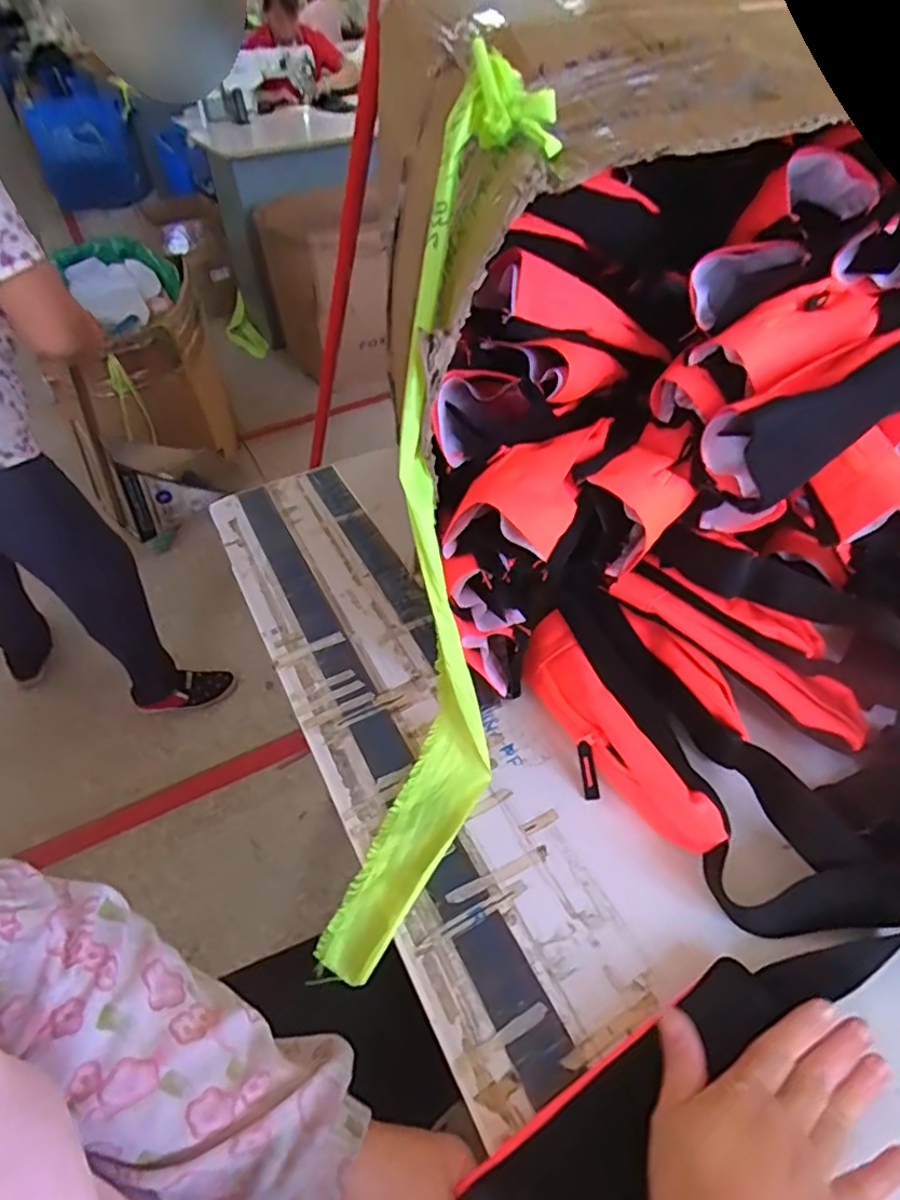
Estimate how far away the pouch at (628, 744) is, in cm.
51.4
